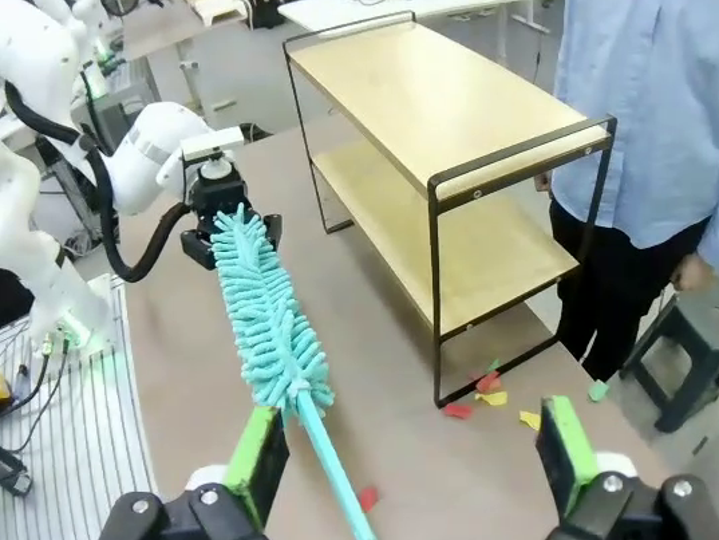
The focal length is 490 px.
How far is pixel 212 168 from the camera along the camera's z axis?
1.862 ft

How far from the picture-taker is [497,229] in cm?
57.0

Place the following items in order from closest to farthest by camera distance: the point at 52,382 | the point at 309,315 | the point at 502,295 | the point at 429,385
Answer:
the point at 502,295
the point at 429,385
the point at 309,315
the point at 52,382

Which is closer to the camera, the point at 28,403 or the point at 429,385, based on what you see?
the point at 429,385

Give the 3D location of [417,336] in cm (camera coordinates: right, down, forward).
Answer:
(8.2, 9.5, 68.8)

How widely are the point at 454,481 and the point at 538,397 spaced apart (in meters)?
0.152

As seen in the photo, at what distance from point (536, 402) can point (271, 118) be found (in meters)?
2.403

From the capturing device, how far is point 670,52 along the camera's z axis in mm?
547

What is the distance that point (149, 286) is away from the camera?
2.968 feet

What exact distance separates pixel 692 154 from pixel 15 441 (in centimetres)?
141.6

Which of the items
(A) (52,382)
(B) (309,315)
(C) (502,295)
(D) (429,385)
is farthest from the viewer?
(A) (52,382)

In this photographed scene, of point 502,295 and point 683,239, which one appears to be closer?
point 502,295

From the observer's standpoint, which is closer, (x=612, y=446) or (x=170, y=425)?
(x=612, y=446)

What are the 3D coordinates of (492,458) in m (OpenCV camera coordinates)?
(0.157, 0.225, 0.539)

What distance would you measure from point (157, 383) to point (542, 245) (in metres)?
0.611

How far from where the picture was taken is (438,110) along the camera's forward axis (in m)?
0.458

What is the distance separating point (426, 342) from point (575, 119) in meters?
0.372

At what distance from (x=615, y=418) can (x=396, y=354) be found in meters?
0.309

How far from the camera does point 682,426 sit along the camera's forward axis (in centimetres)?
118.9

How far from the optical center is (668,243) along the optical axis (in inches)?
29.74

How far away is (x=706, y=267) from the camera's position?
2.422 feet

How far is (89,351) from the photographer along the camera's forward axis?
934 millimetres

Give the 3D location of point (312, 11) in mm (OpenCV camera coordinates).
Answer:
(-214, -1154, 1977)
